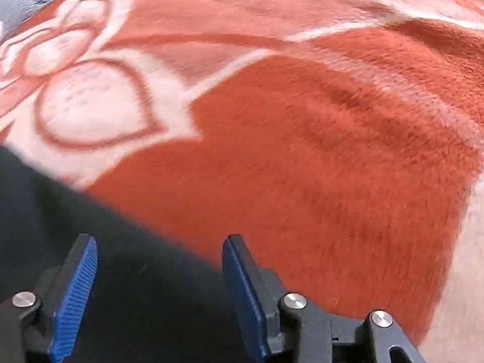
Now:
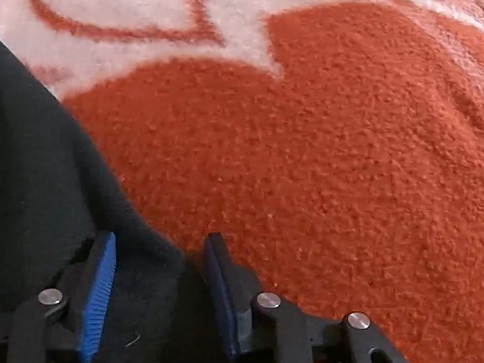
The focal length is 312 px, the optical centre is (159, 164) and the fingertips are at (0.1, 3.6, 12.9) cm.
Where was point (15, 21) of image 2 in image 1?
[35, 149]
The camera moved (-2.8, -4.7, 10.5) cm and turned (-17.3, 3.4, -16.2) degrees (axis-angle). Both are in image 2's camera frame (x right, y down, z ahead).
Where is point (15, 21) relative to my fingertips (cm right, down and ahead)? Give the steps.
Same point in image 1: (35, 149)
Lens distortion: too large to triangulate
Depth ≈ 22.9 cm
Right of the camera ≈ -12.5 cm
Down from the camera ≈ -12.4 cm
Offset = (right, down, depth) - fingertips = (-12.5, -12.4, 22.9) - (0.1, 3.6, 12.9) = (-12.6, -16.0, 10.0) cm
Is that point where the fingertips would close? no
